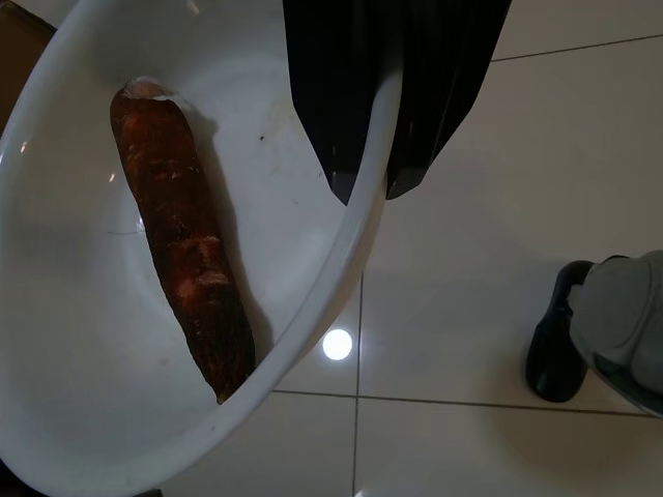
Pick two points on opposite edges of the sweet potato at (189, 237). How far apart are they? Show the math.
Physical span ~ 2.3 cm
Endpoints: (150, 250), (219, 228)
Span in the image = sqrt((219 - 150)**2 + (250 - 228)**2) = 72 px
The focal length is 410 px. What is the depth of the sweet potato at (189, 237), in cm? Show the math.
Depth = focal length * physical span / span in the image = 410 * 2.3 / 72 = 13.1 cm
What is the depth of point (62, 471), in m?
0.104
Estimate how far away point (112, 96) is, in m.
0.164
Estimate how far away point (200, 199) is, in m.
0.132
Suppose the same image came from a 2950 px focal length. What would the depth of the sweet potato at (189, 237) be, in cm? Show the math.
Depth = focal length * physical span / span in the image = 2950 * 2.3 / 72 = 94.2 cm
